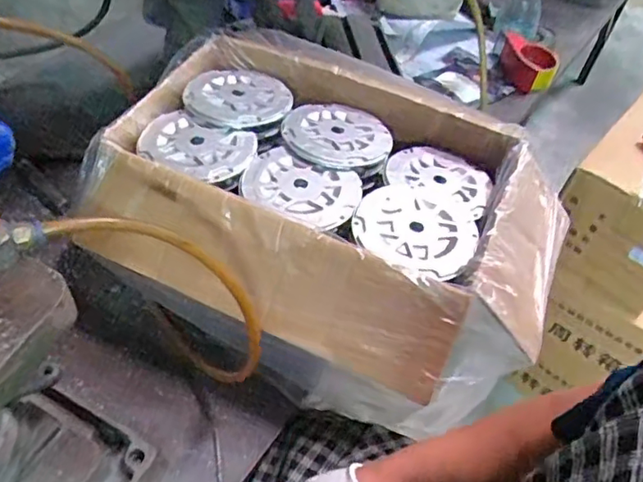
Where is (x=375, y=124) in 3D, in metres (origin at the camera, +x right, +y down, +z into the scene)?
(0.069, -0.150, 0.745)

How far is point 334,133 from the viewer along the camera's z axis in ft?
2.368

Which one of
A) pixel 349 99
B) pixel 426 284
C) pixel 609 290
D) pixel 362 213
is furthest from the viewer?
pixel 609 290

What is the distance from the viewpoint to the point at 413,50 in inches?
45.75

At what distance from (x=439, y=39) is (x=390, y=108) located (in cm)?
48.5

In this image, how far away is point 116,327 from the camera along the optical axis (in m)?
0.740

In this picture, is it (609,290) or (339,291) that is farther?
(609,290)

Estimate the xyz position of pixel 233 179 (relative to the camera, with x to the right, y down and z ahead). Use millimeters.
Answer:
(-105, -72, 687)

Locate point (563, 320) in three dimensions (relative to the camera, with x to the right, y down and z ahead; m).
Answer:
(0.498, 0.164, 1.191)

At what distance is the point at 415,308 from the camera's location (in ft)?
1.856

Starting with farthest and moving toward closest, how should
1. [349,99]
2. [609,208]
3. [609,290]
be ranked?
[609,290], [609,208], [349,99]

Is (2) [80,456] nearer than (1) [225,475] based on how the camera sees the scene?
Yes

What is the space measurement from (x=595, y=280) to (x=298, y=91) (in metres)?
0.692

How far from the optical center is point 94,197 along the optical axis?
64.1 centimetres

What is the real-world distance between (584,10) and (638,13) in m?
0.592

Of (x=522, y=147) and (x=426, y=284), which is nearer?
(x=426, y=284)

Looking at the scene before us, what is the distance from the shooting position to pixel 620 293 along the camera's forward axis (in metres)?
1.081

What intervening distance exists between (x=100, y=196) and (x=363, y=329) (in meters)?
0.322

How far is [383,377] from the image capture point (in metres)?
0.586

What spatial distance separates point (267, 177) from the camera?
2.181 ft

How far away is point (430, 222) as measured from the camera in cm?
63.8

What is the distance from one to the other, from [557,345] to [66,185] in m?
1.037

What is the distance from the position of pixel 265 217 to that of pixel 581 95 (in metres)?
1.924
